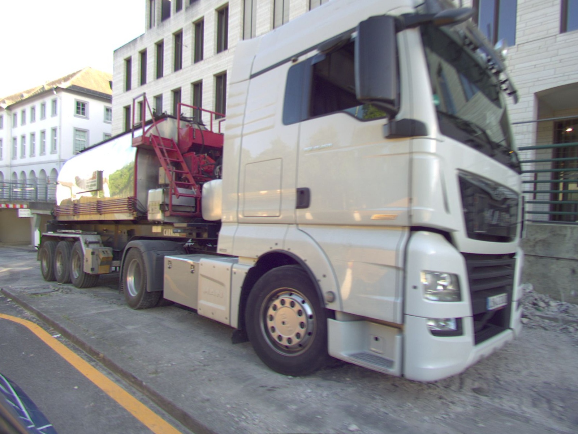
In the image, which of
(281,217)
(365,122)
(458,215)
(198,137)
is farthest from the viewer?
(198,137)

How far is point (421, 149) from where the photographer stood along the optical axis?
244cm

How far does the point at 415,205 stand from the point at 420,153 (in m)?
0.34

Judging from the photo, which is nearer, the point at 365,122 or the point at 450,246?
the point at 450,246

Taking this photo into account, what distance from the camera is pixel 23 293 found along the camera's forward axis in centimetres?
731

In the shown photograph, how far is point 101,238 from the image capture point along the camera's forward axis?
836cm

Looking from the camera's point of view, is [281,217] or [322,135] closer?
[322,135]

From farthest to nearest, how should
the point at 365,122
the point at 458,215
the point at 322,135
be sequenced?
1. the point at 322,135
2. the point at 365,122
3. the point at 458,215

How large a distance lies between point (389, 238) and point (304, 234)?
2.68 ft

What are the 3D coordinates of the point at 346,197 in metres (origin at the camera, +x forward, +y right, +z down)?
(2.86, 0.46, -0.15)

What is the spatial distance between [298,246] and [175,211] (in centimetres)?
332

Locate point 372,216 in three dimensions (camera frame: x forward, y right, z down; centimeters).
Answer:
(266, 62, -1)

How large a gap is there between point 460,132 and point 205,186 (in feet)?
13.5

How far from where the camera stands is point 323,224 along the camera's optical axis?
3.05 metres

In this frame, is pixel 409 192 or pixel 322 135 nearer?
pixel 409 192

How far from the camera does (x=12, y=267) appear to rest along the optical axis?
46.5 ft

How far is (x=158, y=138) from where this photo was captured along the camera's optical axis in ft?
20.8

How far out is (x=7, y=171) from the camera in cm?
4688

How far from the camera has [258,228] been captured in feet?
12.0

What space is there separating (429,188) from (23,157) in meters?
54.4

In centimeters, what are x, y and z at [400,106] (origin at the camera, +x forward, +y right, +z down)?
(250, 78, -75)

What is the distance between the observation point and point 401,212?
8.22 feet

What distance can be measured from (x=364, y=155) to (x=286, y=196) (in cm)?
91
